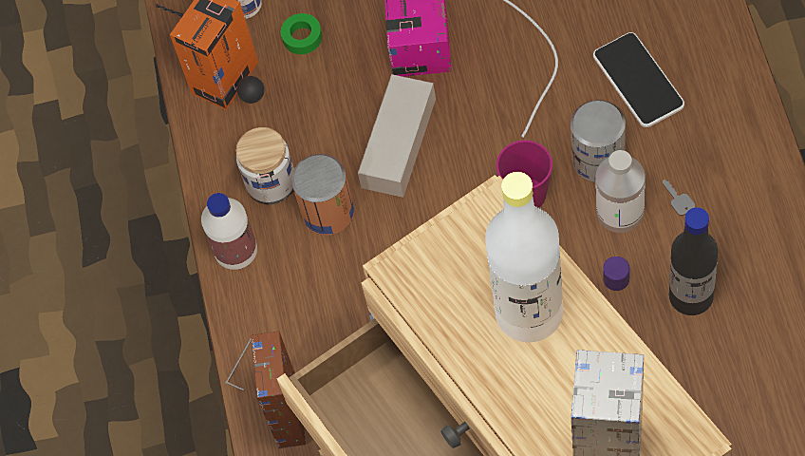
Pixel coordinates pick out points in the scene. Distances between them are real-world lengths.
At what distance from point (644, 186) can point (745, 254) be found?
6.86 inches

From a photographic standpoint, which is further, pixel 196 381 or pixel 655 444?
pixel 196 381

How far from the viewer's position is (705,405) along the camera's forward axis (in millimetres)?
2675

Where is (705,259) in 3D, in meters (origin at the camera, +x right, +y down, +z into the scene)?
(0.388, 0.041, 2.600)

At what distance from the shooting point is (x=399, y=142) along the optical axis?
9.321 feet

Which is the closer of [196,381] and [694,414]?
[694,414]

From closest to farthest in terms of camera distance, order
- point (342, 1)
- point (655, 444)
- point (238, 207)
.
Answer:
point (655, 444) < point (238, 207) < point (342, 1)

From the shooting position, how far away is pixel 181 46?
9.292 ft

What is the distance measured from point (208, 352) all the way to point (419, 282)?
1.53m

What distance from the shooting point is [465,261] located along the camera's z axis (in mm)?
2302

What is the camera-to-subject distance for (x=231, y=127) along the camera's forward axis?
2.93 m

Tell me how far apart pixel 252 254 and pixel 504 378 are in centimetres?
68.1

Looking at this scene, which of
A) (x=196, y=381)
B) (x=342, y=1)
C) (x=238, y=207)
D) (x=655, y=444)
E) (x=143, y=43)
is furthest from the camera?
(x=143, y=43)

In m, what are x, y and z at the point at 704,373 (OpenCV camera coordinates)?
(0.401, 0.193, 2.695)

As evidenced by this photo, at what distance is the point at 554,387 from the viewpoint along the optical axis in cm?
222.4

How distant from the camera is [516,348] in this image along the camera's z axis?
2.25 meters

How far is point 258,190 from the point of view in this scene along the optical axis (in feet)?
9.28

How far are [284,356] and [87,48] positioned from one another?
1.66 metres

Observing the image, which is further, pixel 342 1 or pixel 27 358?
pixel 27 358

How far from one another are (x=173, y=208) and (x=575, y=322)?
1.77 meters

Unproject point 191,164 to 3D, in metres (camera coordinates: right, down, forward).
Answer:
(-0.303, -0.090, 2.913)

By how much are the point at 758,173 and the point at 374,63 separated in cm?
57.6

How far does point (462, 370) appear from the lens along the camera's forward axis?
2.24m
